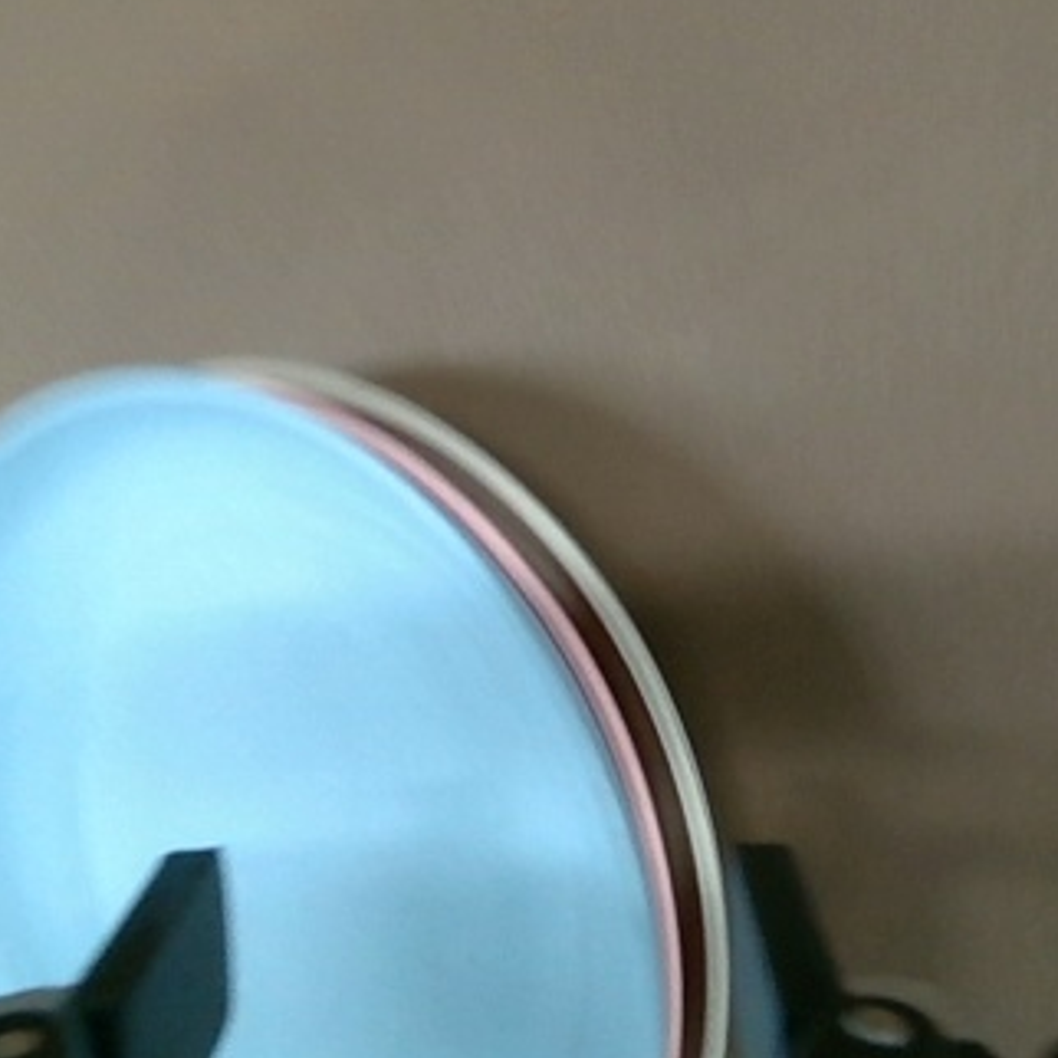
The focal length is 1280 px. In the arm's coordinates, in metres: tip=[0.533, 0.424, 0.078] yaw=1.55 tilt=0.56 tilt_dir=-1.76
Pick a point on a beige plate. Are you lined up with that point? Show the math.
Beige plate: at (658, 698)
Going straight down, the gripper lands at: (656, 795)
Gap right in the image ≈ -0.004 m
Gap up in the image ≈ 0.014 m
Image right, in the arm's axes = (cos(yaw), sin(yaw)) = (cos(1.55), sin(1.55)) = (0.021, 1.000)
Image up, in the arm's axes = (-sin(yaw), cos(yaw)) = (-1.000, 0.021)
Move = gap right × image right + gap up × image up = -0.004 × (0.021, 1.000) + 0.014 × (-1.000, 0.021) = (-0.014, -0.004) m
Goal = tip + move = (0.533, 0.424) + (-0.014, -0.004) = (0.519, 0.420) m
Length of the move = √((-0.014)² + (-0.004)²) = 0.015 m
Lined up (within 0.02 m)? 0.015 < 0.02, so yes
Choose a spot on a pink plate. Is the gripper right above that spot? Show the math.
Pink plate: at (573, 632)
Going straight down, the gripper lands at: (656, 795)
Gap right in the image ≈ -0.013 m
Gap up in the image ≈ 0.027 m
Image right, in the arm's axes = (cos(yaw), sin(yaw)) = (cos(1.55), sin(1.55)) = (0.021, 1.000)
Image up, in the arm's axes = (-sin(yaw), cos(yaw)) = (-1.000, 0.021)
Move = gap right × image right + gap up × image up = -0.013 × (0.021, 1.000) + 0.027 × (-1.000, 0.021) = (-0.027, -0.012) m
Goal = tip + move = (0.533, 0.424) + (-0.027, -0.012) = (0.506, 0.412) m
Length of the move = √((-0.027)² + (-0.012)²) = 0.030 m
Lined up (within 0.02 m)? 0.030 ≥ 0.02, so no
